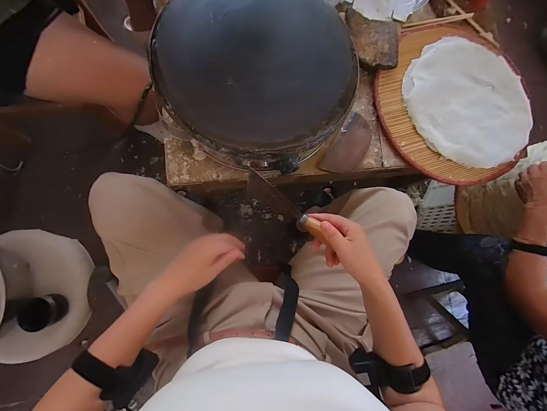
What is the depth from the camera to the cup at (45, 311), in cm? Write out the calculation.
Edges: (16, 318), (68, 307)
True size parallel to the image plane ≈ 10.4 cm
Apparent size = sqrt((68 - 16)^2 + (318 - 307)^2) = 53 px
Focal length ≈ 240 px
Depth = focal length * true size / apparent size = 240 * 10.4 / 53 = 47.1 cm
